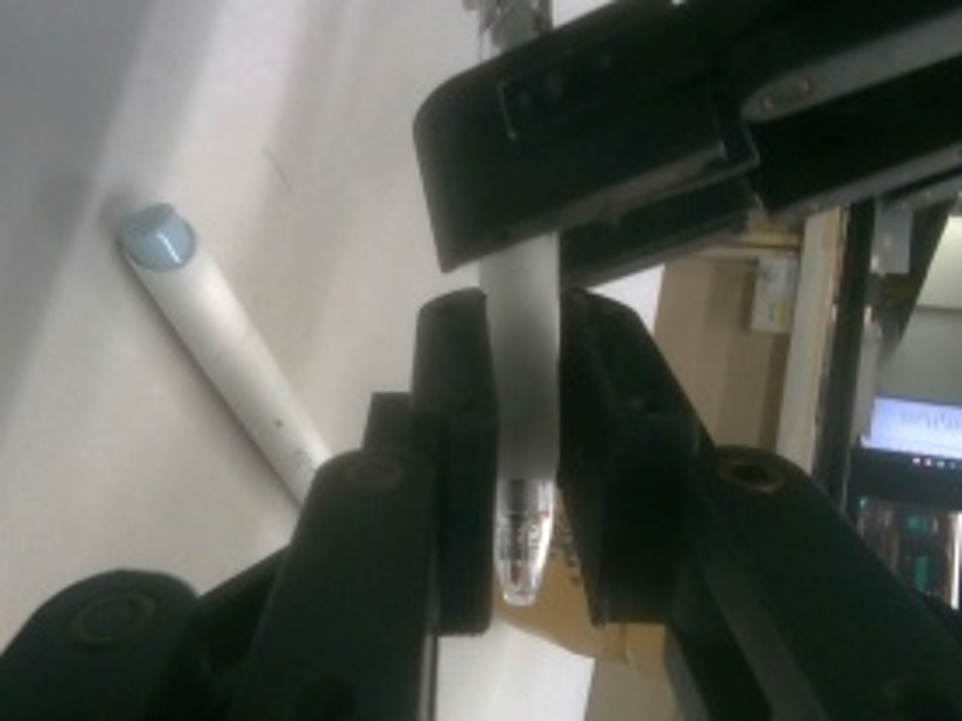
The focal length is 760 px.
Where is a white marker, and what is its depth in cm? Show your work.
Position in the image: (180, 274)
Endpoints: (204, 367), (253, 333)
Span in pixels = sqrt((253 - 204)**2 + (367 - 333)**2) = 60 px
True span ~ 1.1 cm
Depth = focal length * true span / span in pixels = 760 * 1.1 / 60 = 13.9 cm
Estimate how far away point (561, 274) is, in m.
0.120
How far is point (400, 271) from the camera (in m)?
0.221
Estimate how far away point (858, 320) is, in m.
1.228
